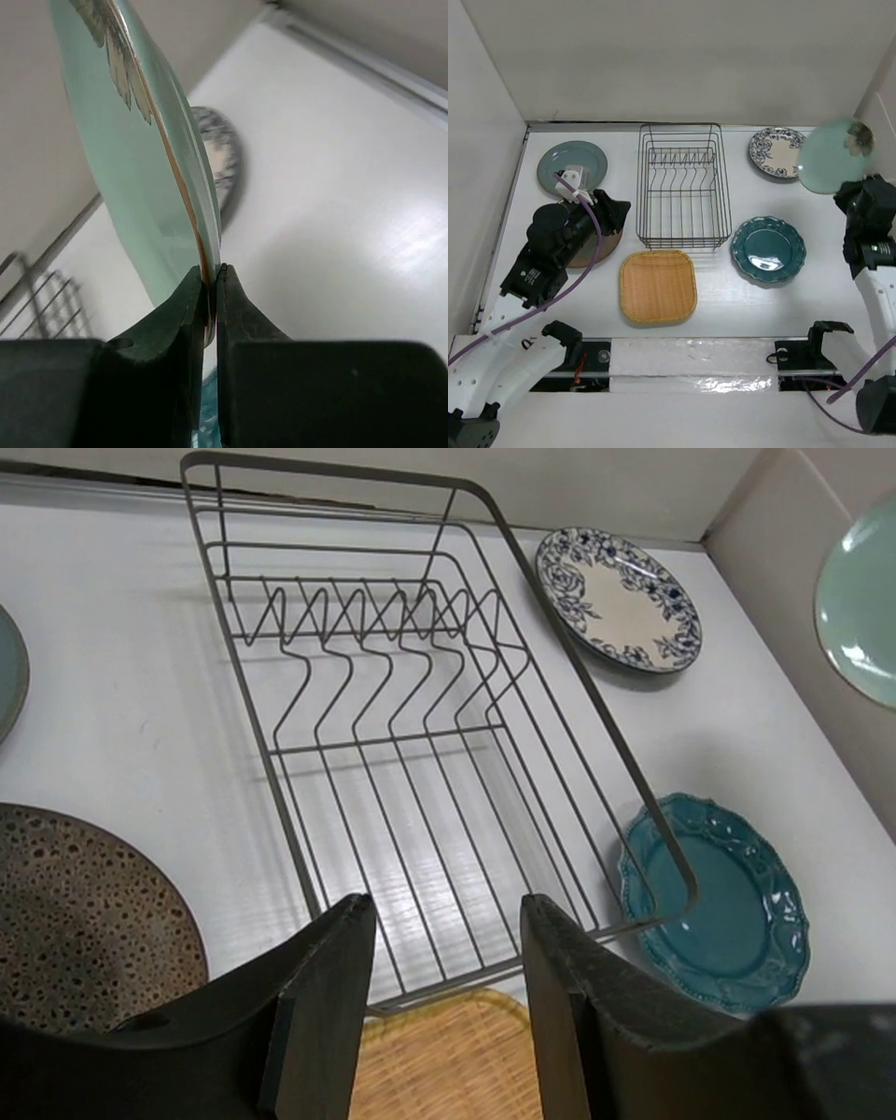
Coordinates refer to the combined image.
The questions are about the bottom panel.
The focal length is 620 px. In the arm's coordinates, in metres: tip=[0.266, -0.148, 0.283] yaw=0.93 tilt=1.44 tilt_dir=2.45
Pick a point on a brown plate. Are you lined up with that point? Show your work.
Brown plate: at (54, 922)
Going straight down, the gripper lands at: (298, 1083)
Offset right in the image ≈ -0.150 m
Offset up in the image ≈ 0.079 m
Image right, in the arm's axes = (cos(yaw), sin(yaw)) = (cos(0.93), sin(0.93)) = (0.598, 0.802)
Image up, in the arm's axes = (-sin(yaw), cos(yaw)) = (-0.802, 0.598)
Move = offset right × image right + offset up × image up = -0.150 × (0.598, 0.802) + 0.079 × (-0.802, 0.598) = (-0.153, -0.073) m
Target = tip + move = (0.266, -0.148) + (-0.153, -0.073) = (0.113, -0.221) m
Distance to move = √((-0.153)² + (-0.073)²) = 0.170 m
Lined up (within 0.02 m)? 0.170 ≥ 0.02, so no
